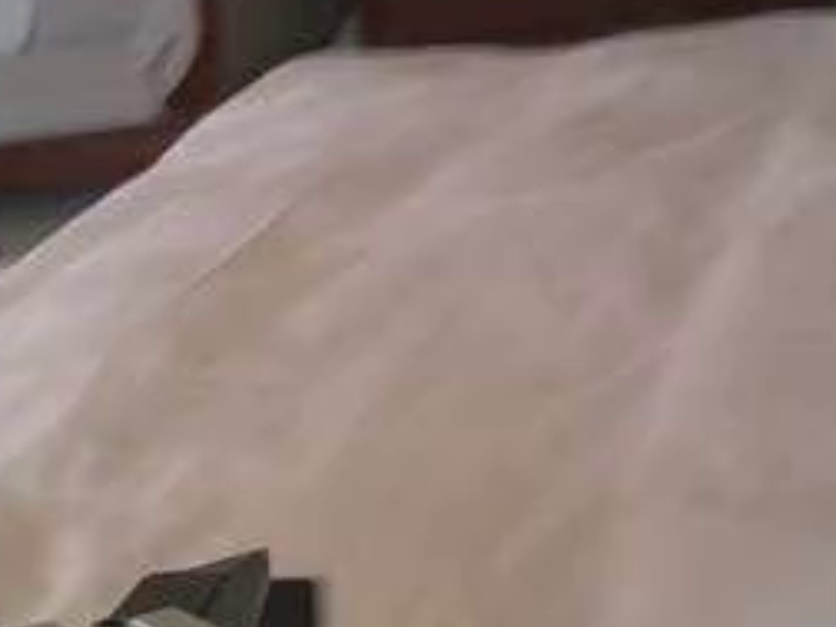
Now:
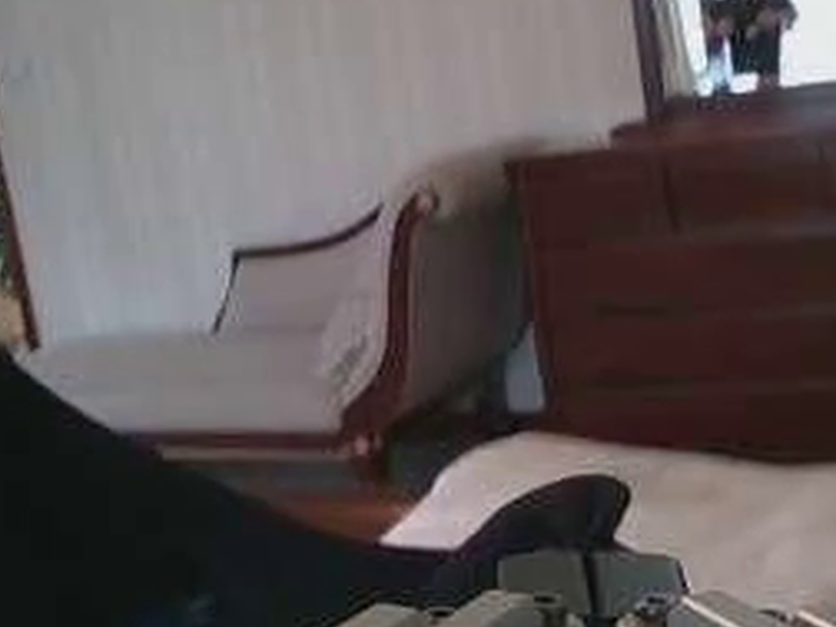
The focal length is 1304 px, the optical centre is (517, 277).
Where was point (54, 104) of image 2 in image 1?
out of view
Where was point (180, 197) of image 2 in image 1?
out of view
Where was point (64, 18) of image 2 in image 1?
out of view
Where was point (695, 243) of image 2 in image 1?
out of view
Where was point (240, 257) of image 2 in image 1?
out of view
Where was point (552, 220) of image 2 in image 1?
out of view
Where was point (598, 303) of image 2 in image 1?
out of view
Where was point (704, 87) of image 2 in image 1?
out of view
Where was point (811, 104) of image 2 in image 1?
out of view
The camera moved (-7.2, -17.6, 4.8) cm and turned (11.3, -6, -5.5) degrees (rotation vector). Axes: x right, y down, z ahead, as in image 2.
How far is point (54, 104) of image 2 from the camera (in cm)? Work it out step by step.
Match in image 1: out of view, so can't triangulate
Estimated depth ≈ 431.1 cm
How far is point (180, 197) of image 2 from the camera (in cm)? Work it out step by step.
Match in image 1: out of view, so can't triangulate
Estimated depth ≈ 417.5 cm
